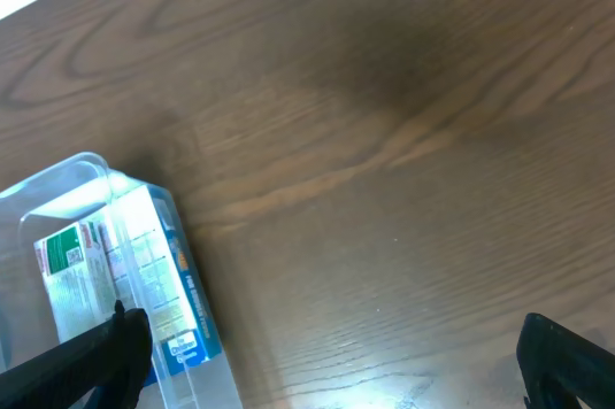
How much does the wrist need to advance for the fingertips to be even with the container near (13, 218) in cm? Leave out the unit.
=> 20.6
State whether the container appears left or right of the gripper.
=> left
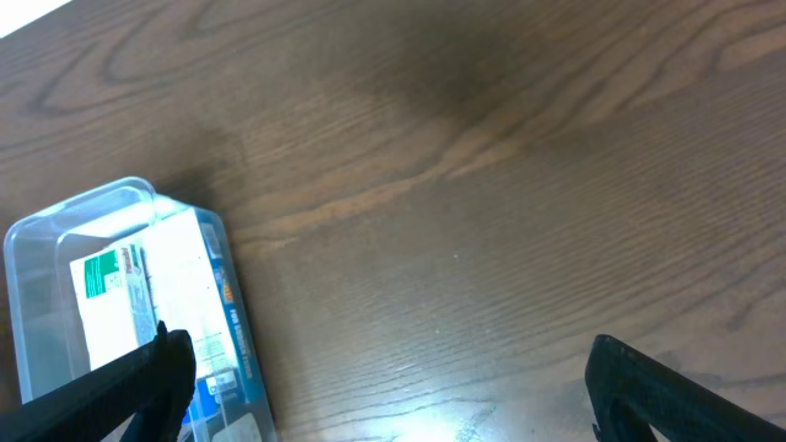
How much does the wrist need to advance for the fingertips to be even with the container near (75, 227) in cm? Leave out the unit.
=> 21.5
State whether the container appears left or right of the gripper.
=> left
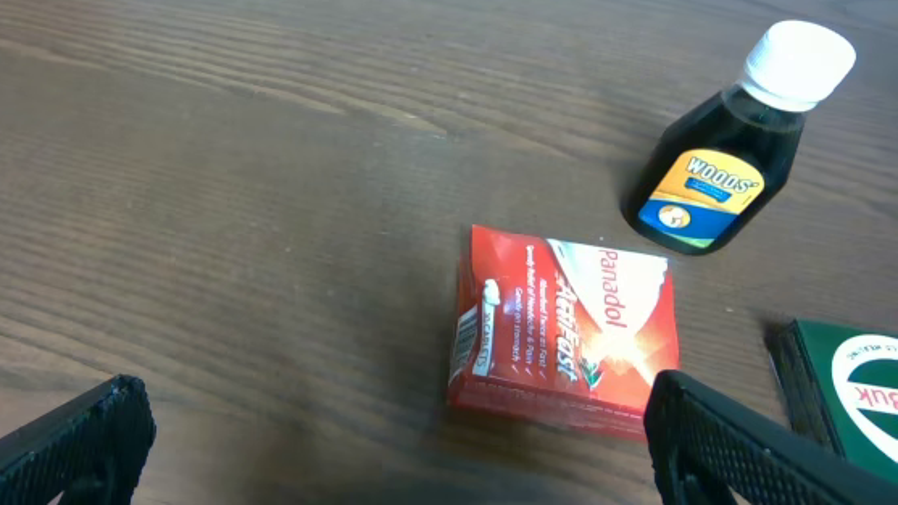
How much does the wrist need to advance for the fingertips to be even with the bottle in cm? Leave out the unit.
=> 13.6
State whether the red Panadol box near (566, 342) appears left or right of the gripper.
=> right
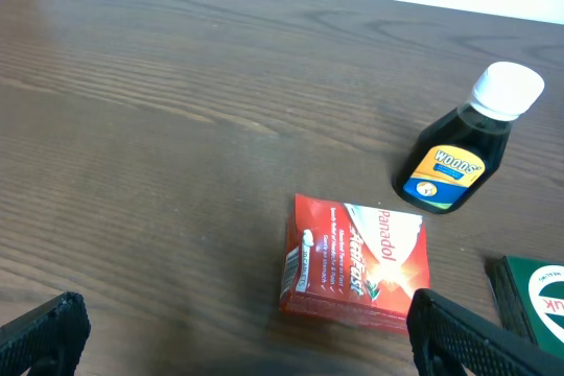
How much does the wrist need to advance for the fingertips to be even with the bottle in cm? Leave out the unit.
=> 13.6
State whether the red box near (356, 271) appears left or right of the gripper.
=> right
